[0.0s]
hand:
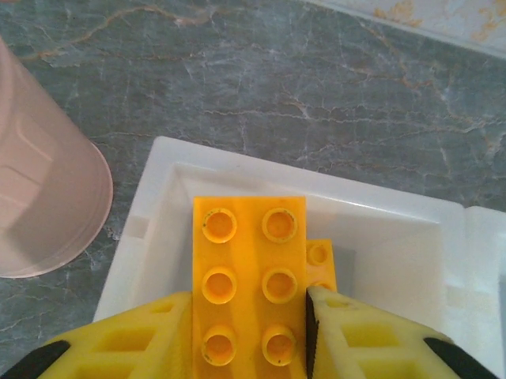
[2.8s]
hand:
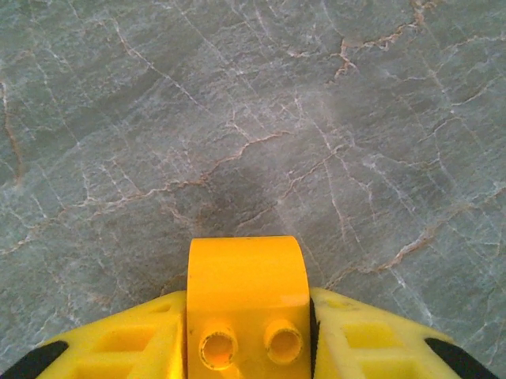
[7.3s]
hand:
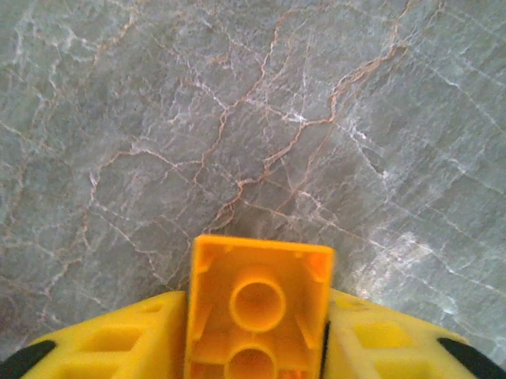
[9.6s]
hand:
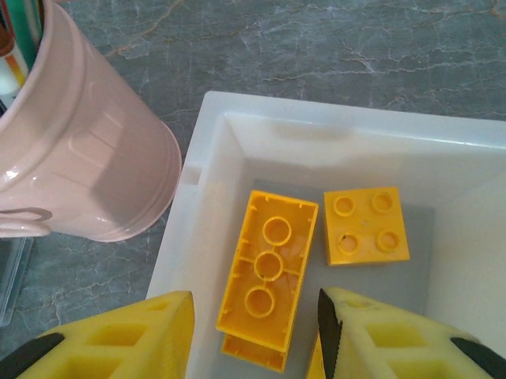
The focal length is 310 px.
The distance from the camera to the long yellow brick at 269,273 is fourteen centimetres.
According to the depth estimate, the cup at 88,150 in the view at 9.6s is twelve centimetres from the camera.
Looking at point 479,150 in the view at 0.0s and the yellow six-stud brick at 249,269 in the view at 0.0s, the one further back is point 479,150 in the view at 0.0s.
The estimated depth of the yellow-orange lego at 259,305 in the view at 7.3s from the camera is eight centimetres.
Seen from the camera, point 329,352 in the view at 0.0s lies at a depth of six centimetres.
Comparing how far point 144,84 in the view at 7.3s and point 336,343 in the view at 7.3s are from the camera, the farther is point 144,84 in the view at 7.3s.
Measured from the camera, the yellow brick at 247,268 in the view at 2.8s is eight centimetres away.
